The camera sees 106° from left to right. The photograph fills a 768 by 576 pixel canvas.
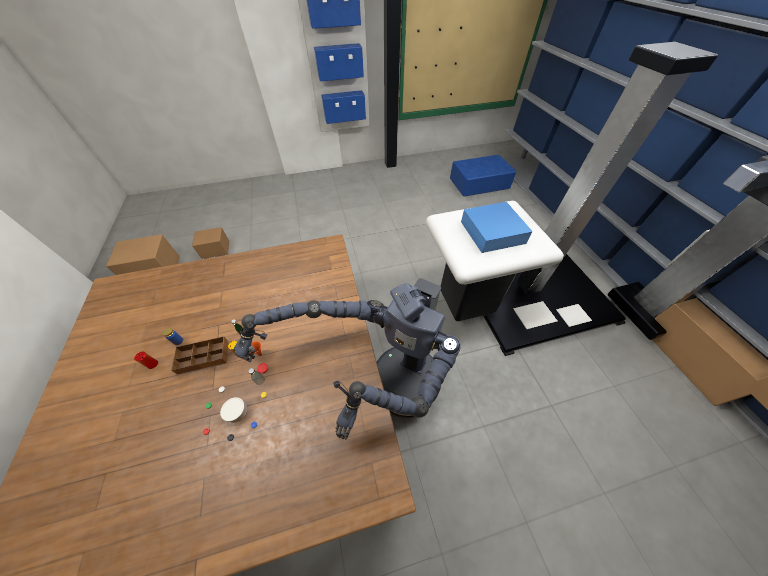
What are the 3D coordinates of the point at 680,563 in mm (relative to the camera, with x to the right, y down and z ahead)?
(1815, 1686, 1769)

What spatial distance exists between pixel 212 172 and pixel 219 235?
1.576 metres

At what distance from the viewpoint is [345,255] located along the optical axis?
2194mm

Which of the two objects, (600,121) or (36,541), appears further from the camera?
(600,121)

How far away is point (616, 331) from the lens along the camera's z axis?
275.8 cm

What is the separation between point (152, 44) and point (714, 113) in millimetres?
5166

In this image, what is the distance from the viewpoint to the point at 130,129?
11.837 ft

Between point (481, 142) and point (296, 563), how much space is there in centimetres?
577.1

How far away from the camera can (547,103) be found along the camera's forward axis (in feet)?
11.630

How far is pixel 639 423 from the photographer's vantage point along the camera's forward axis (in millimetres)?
2258

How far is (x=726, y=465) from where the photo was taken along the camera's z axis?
208.2 cm

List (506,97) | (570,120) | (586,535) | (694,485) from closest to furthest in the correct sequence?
(586,535) < (694,485) < (570,120) < (506,97)

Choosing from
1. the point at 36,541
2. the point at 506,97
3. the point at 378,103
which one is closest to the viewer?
the point at 36,541

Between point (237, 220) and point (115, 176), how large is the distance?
1.862 m

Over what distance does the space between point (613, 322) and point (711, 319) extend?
24.73 inches

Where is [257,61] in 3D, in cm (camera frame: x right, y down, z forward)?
(-147.3, -263.8, 336.7)

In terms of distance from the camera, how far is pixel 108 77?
320.4cm

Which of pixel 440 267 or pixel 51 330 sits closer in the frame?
pixel 51 330

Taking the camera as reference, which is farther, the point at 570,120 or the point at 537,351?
the point at 570,120

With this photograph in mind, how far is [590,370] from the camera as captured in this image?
8.280 feet

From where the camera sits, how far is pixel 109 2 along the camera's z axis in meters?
2.809

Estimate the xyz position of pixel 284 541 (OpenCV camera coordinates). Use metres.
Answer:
(-0.409, 1.042, 1.188)

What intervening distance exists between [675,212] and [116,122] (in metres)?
6.004
